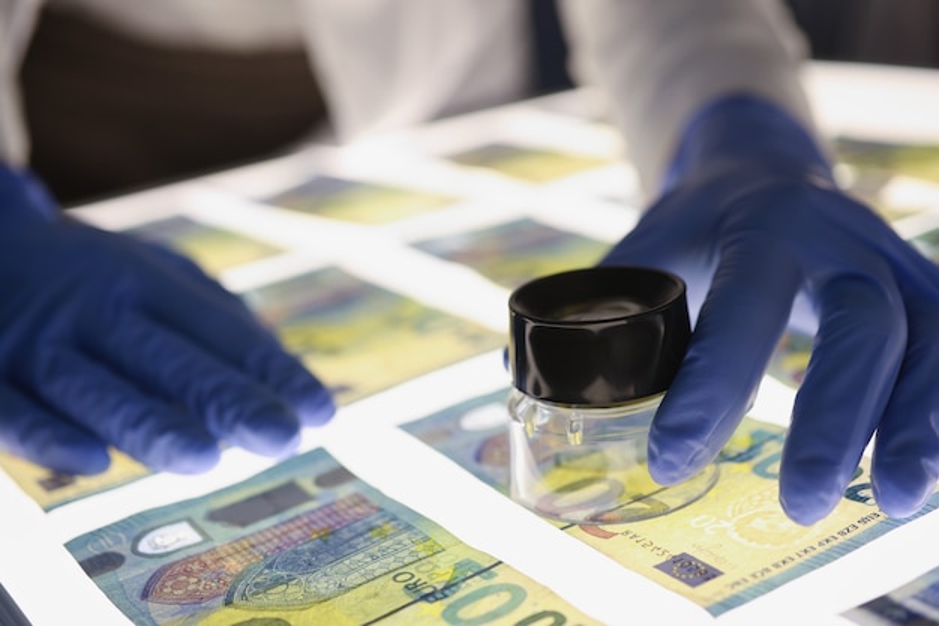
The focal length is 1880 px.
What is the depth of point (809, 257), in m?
0.529
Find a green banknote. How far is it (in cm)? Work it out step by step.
Position in the image: (516, 251)
Edges: (414, 246), (605, 251)
Size in the image = sqrt((605 - 414)^2 + (251 - 246)^2) = 191 px
Actual size ≈ 7.1 cm
Distance = focal length * actual size / size in the image = 1880 * 7.1 / 191 = 69.9 cm
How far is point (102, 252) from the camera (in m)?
0.628
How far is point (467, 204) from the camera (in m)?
0.768
